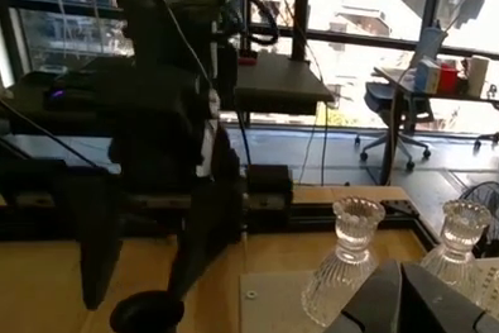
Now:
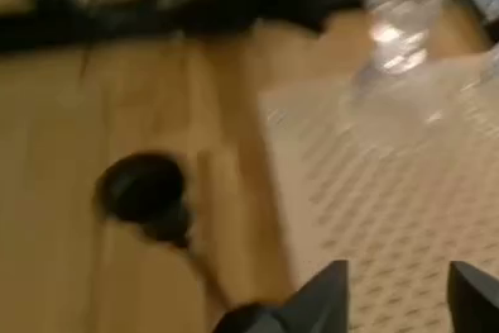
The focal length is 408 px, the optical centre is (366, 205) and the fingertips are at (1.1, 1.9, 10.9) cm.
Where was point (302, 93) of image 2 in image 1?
[275, 276]
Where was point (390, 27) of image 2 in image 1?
[347, 230]
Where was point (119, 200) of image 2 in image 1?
[127, 321]
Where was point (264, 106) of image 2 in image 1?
[242, 286]
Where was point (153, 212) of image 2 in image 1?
out of view
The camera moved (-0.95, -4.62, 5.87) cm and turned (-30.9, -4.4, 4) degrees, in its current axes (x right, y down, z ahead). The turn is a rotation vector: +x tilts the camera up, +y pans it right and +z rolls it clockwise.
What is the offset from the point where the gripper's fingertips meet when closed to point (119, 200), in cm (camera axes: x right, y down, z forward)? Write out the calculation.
In image 1: (127, 321)
Lens distortion: small
Corrected for the turn = (127, 321) rotated by (30.9, 4.4, -4) degrees = (171, 110)
Parallax in y = 110 - 200 = -90 px
Pixels from centre = 110 - 205 = -95 px
Depth = (focal length * move down - pixels from centre * move ahead) / parallax = (408 * (-4.62) - (-95) * 5.87) / (-90) = (-1884.96 - (-557.65)) / (-90) = -1327.31 / (-90) = 14.7 cm
Right of the camera = (x - centre x) * depth / focal length = (119 - 366) * 14.7 / 408 = -8.9 cm
Down from the camera = (y - centre y) * depth / focal length = (200 - 205) * 14.7 / 408 = -0.2 cm
Offset = (right, down, depth) - fingertips = (-8.9, -0.2, 14.7) - (1.1, 1.9, 10.9) = (-10.0, -2.1, 3.8) cm
Would the fingertips close on that exact spot? no
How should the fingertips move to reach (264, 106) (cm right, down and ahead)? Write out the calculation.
In image 1: (242, 286)
Lens distortion: small
Corrected for the turn = (242, 286) rotated by (30.9, 4.4, -4) degrees = (270, 68)
Parallax in y = 68 - 106 = -38 px
Pixels from centre = 68 - 205 = -137 px
Depth = (focal length * move down - pixels from centre * move ahead) / parallax = (408 * (-4.62) - (-137) * 5.87) / (-38) = (-1884.96 - (-804.19)) / (-38) = -1080.77 / (-38) = 28.4 cm
Right of the camera = (x - centre x) * depth / focal length = (264 - 366) * 28.4 / 408 = -7.1 cm
Down from the camera = (y - centre y) * depth / focal length = (106 - 205) * 28.4 / 408 = -6.9 cm
Offset = (right, down, depth) - fingertips = (-7.1, -6.9, 28.4) - (1.1, 1.9, 10.9) = (-8.2, -8.8, 17.5) cm
Would the fingertips close on that exact spot? no
